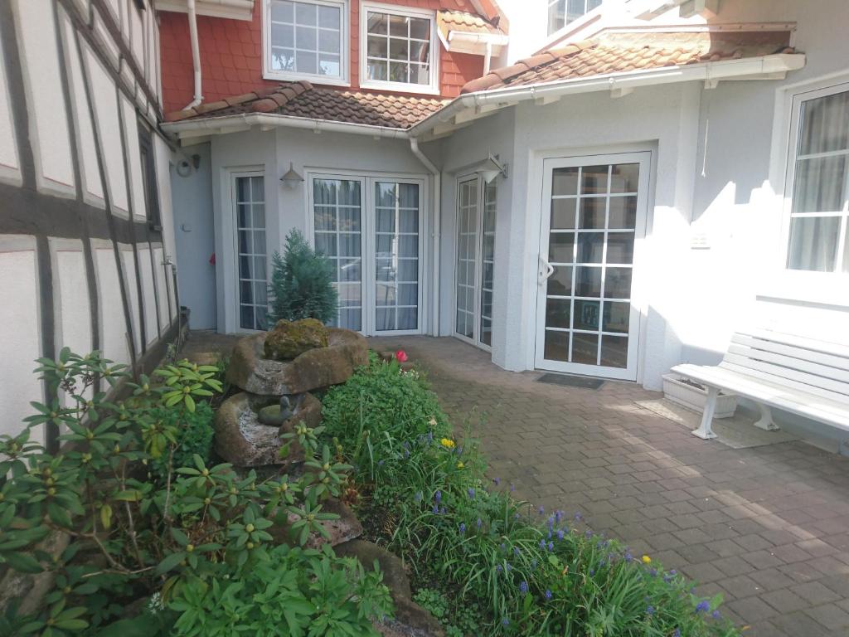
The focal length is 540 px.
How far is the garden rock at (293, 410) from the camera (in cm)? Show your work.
Endpoints: (257, 413), (321, 410)
Actual size ≈ 39.8 cm
Apparent size = √((321 − 257)² + (413 − 410)²) = 64 px
Depth = focal length × actual size ÷ apparent size = 540 × 39.8 ÷ 64 = 335.8 cm
